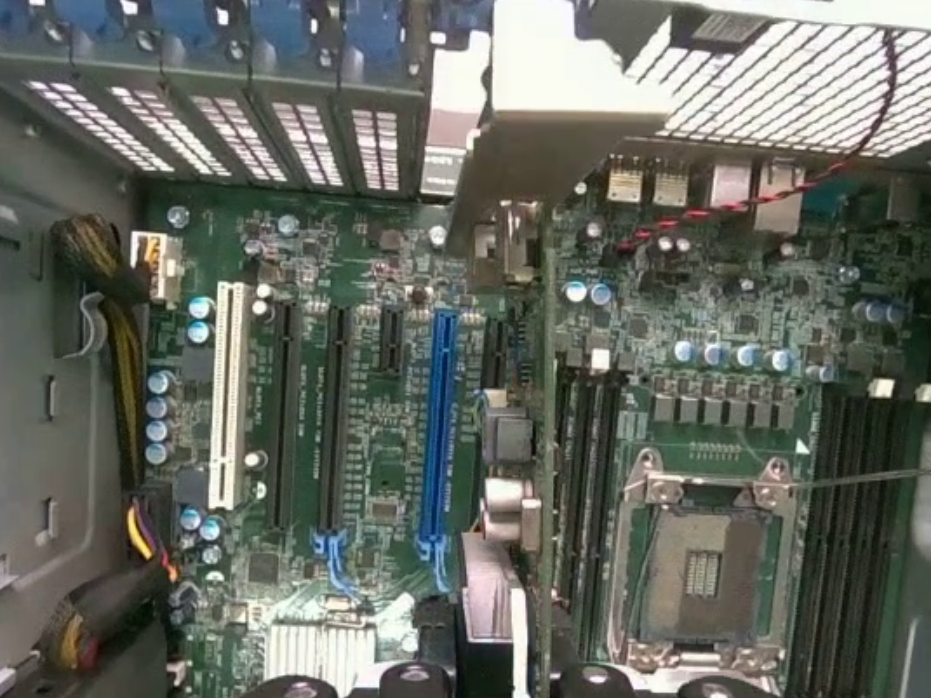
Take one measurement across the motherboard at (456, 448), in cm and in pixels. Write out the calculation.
Physical span ~ 31.1 cm
Endpoints: (148, 451), (909, 444)
Span in pixels = sqrt((909 - 148)**2 + (451 - 444)**2) = 761 px
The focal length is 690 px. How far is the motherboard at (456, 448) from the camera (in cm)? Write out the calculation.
Distance = focal length * physical span / span in pixels = 690 * 31.1 / 761 = 28.2 cm
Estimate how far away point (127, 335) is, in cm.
24.5
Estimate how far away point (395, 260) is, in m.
0.270
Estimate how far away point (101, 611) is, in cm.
20.8
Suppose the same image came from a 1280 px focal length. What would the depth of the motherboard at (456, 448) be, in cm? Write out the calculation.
Distance = focal length * physical span / span in pixels = 1280 * 31.1 / 761 = 52.3 cm
